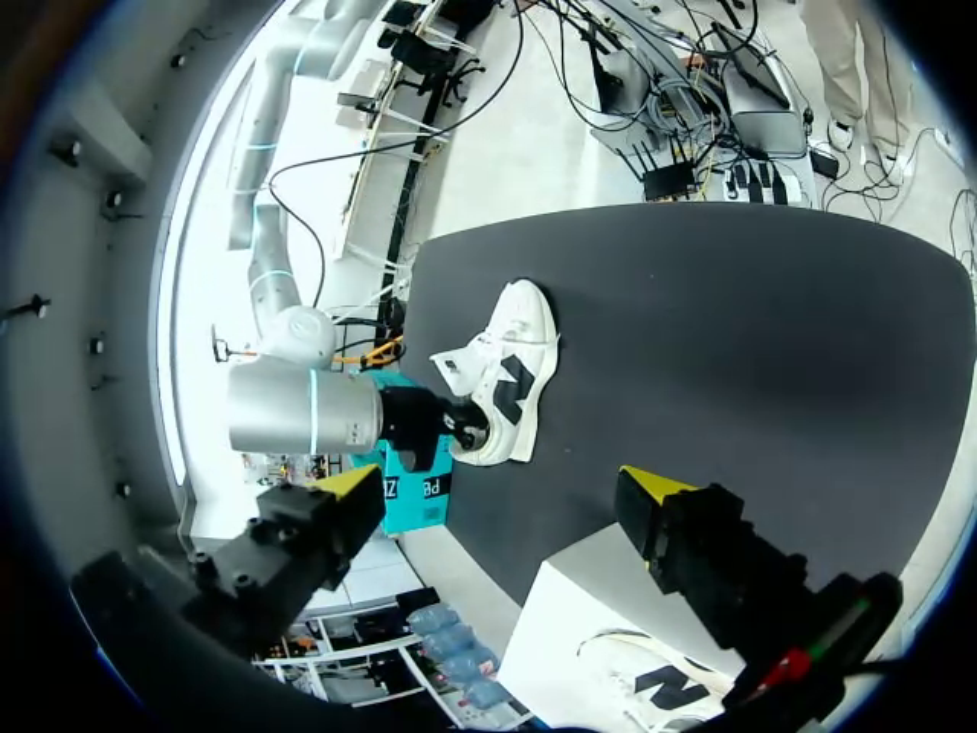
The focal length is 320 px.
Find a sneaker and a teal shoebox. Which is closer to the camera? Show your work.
Sneaker: at (504, 370), depth ≈ 44.5 cm
Teal shoebox: at (419, 495), depth ≈ 64.4 cm
Depths: 44.5 < 64.4
Closer to the camera: sneaker
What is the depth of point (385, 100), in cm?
222.9
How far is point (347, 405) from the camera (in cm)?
31.0
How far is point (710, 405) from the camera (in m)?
0.283
